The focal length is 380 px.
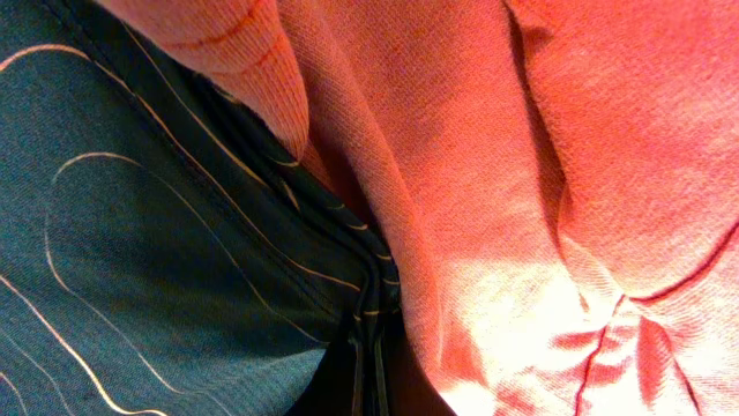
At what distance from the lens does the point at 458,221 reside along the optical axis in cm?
8.8

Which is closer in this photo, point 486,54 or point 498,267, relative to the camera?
point 486,54

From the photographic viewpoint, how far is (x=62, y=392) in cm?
10.2

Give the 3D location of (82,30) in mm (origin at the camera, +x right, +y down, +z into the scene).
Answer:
(-53, -33, 69)

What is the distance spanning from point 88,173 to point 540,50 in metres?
0.093

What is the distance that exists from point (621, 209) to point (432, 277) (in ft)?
0.134

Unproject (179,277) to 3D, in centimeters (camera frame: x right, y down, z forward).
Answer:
(-4.4, 1.7, 8.8)

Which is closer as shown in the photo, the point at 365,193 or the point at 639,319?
the point at 365,193

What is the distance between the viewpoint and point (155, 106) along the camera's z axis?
76 millimetres

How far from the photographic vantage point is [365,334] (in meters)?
0.085

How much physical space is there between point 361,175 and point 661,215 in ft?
0.186

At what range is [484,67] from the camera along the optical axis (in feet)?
0.231

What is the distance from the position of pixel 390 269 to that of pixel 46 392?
4.01 inches

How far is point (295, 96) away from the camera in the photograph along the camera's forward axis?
71 mm

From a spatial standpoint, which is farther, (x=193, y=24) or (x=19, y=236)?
(x=19, y=236)

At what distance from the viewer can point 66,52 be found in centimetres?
7.0

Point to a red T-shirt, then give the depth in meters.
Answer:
(520, 173), 0.082 meters

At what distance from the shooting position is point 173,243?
8.5 cm

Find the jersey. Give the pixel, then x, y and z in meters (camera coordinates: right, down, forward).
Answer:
(151,231), at (-0.048, 0.006, 0.084)
